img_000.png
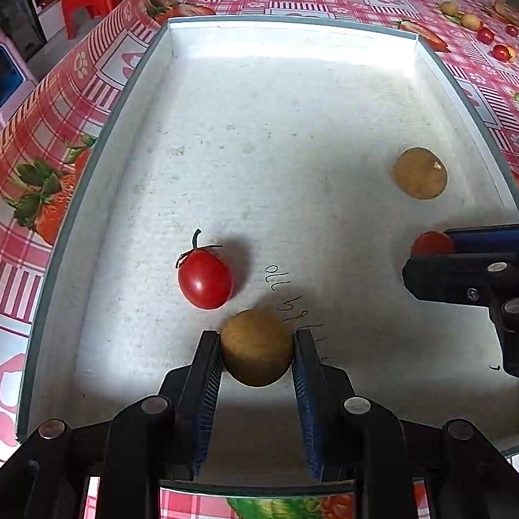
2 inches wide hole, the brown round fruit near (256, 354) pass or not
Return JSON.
{"estimate": true}
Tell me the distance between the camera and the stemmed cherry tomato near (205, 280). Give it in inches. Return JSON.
{"estimate_in": 4.9}
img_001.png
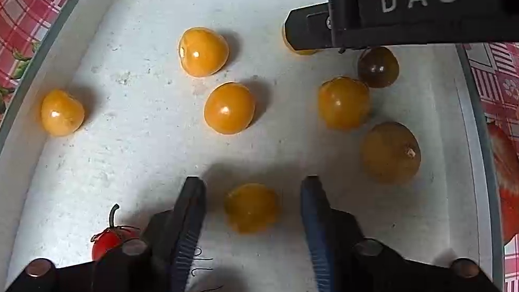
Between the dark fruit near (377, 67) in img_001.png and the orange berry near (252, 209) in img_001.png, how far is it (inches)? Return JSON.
{"estimate_in": 3.8}
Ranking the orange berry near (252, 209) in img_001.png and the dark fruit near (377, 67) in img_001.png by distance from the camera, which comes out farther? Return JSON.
{"estimate": "dark fruit"}
